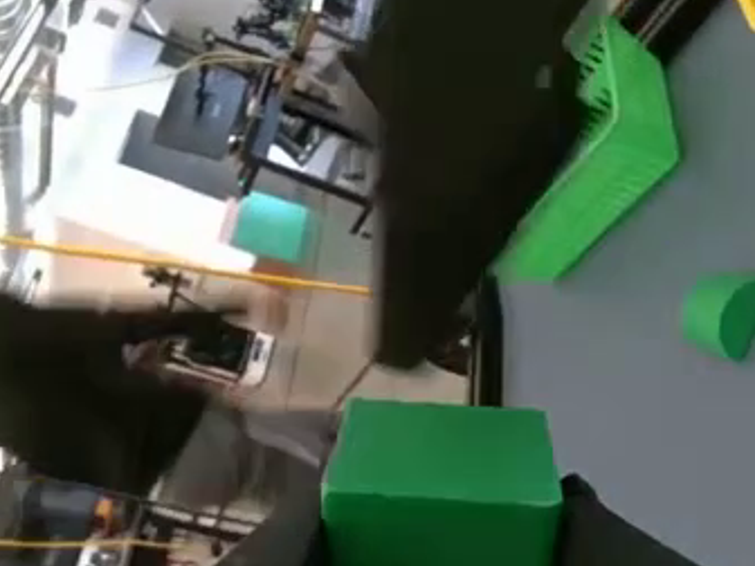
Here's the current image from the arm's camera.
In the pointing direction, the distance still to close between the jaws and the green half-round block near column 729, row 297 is 8.2 inches.
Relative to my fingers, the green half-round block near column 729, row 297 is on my right.
